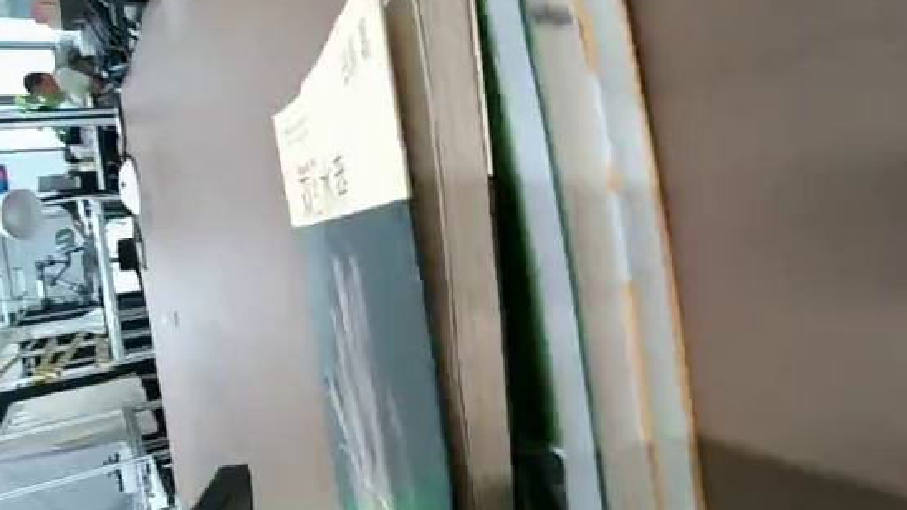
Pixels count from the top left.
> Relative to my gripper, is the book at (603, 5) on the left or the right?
right
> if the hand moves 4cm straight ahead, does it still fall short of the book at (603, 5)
no
